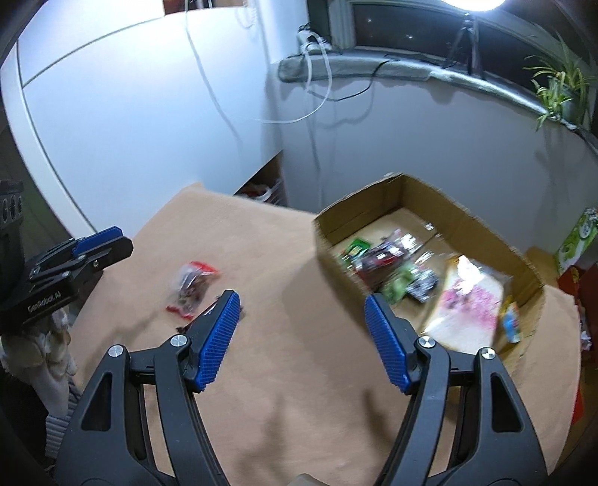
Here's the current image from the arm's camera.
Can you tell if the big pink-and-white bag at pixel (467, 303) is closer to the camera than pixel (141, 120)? yep
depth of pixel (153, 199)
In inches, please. I'd say 16.0in.
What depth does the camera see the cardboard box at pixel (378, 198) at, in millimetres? 300mm, roughly.
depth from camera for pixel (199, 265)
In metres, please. I'd say 0.293m.
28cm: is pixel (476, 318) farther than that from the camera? nope
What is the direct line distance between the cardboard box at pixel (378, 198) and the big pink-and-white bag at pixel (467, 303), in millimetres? Just about 181mm.
